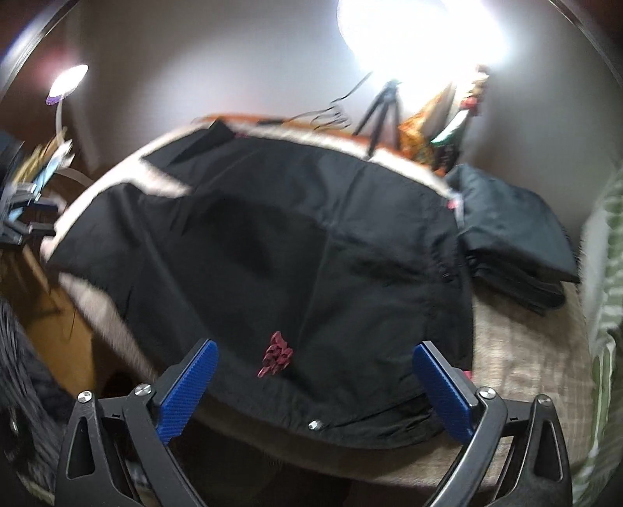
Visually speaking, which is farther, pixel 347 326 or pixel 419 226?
pixel 419 226

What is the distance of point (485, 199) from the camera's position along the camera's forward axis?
0.274 m

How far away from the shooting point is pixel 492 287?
0.907 ft

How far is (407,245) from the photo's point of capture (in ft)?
0.954

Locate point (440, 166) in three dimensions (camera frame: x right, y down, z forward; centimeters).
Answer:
(30.1, -24.2, 47.5)

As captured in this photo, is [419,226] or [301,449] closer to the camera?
[301,449]

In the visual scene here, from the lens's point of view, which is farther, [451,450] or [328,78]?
[328,78]

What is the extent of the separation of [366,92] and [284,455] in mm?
669

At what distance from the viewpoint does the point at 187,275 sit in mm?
230

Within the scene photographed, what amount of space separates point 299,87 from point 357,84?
0.147 metres

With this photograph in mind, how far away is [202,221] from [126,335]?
16.1 cm

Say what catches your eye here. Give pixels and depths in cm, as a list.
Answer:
- metal button [314,425]: 15.2 cm
- small red logo [275,353]: 19.2 cm
- pants [296,242]: 25.3 cm
- tripod [387,98]: 39.3 cm

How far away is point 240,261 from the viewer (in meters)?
0.239

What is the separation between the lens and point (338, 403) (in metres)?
0.171

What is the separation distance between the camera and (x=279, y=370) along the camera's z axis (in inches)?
7.22

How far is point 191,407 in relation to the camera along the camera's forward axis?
0.075 meters

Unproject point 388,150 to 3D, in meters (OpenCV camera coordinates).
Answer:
(0.175, -0.277, 0.497)

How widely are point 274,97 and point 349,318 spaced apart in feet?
2.001
